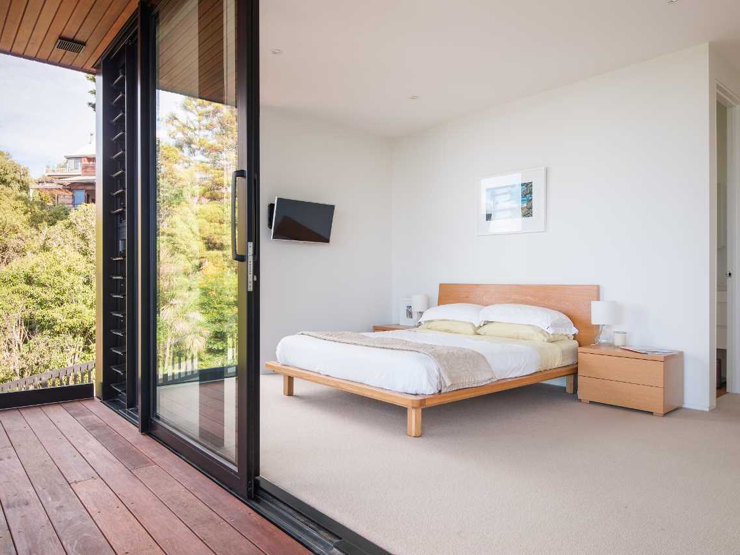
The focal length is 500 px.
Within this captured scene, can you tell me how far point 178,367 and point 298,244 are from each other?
3024 millimetres

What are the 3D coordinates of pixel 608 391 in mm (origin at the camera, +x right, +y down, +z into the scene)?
(1855, 889, 3983)

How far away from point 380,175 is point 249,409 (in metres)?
4.73

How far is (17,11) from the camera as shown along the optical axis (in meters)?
3.04

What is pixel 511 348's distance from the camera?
3906mm

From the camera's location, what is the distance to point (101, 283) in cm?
380

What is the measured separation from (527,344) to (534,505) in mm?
2081

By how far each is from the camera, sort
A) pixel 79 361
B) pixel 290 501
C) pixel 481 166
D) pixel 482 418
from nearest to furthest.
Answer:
1. pixel 290 501
2. pixel 482 418
3. pixel 79 361
4. pixel 481 166

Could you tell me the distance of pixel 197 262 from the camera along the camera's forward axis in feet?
8.47

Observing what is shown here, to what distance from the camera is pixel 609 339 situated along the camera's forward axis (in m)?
4.45

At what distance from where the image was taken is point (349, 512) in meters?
2.06

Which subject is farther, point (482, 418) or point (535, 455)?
point (482, 418)

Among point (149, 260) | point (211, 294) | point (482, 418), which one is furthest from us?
point (482, 418)

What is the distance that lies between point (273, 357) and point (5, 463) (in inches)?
120

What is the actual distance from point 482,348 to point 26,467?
2.95 meters

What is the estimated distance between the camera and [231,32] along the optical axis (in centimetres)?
231

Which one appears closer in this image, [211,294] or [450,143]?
[211,294]

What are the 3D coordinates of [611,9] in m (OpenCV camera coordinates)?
(1.61, -1.79, 3.41)

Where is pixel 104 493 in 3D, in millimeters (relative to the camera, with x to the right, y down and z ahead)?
(-1166, 946, 2165)

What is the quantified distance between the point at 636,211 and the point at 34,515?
4557 mm

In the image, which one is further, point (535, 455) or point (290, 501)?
point (535, 455)

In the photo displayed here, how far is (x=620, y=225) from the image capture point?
14.5 feet

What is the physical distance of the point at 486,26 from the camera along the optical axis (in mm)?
3634
